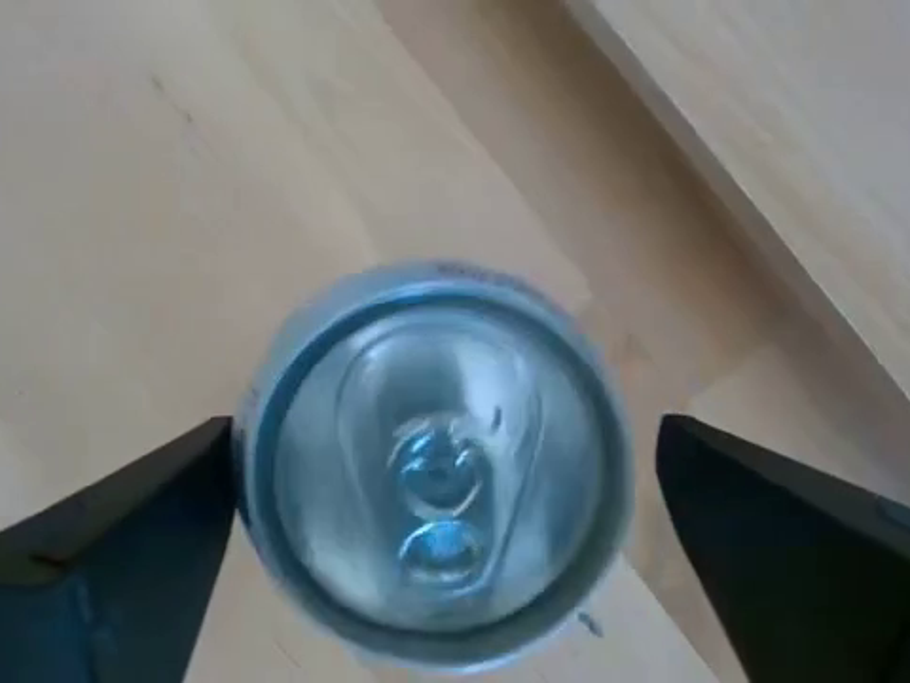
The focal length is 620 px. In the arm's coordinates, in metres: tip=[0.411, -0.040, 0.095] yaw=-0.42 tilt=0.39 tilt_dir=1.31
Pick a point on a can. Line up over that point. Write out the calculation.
Can: at (433, 435)
Going straight down, the gripper lands at: (451, 447)
Offset right in the picture ≈ -0.004 m
Offset up in the picture ≈ 0.004 m
Picture right, in the arm's axes = (cos(yaw), sin(yaw)) = (cos(-0.42), sin(-0.42)) = (0.913, -0.408)
Picture up, in the arm's axes = (-sin(yaw), cos(yaw)) = (0.408, 0.913)
Move = offset right × picture right + offset up × picture up = -0.004 × (0.913, -0.408) + 0.004 × (0.408, 0.913) = (-0.002, 0.005) m
Goal = tip + move = (0.411, -0.040) + (-0.002, 0.005) = (0.409, -0.035) m
Distance to move = √((-0.002)² + 0.005²) = 0.005 m
Lined up before moving (within 0.02 m)? 0.005 < 0.02, so yes
